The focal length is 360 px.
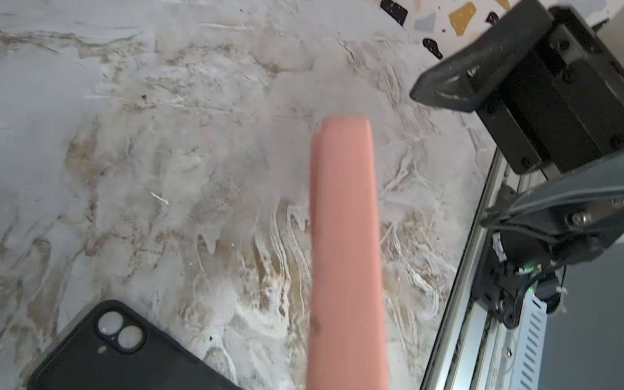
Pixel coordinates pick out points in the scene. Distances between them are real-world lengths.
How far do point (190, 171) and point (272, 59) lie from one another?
0.187m

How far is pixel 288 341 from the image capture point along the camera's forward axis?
1.070ft

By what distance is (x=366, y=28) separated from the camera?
0.569 m

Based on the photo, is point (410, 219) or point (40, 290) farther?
point (410, 219)

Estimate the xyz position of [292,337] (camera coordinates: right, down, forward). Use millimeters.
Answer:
(-16, 123, 329)

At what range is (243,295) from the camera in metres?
0.329

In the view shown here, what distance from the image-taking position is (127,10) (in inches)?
16.44

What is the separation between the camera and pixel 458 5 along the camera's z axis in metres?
0.612

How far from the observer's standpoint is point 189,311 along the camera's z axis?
0.310m

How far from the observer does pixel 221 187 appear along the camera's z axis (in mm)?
367

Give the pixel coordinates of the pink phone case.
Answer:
(346, 295)

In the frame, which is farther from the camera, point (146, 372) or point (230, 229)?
point (230, 229)

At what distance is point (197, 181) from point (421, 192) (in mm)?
277

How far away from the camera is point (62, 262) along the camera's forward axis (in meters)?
0.294

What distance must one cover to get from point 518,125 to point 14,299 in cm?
36.1

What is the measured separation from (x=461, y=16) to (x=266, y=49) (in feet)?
1.243

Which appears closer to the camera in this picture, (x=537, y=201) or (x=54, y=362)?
(x=537, y=201)

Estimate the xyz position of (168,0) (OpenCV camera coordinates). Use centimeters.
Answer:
(-16.8, -21.6, 44.5)
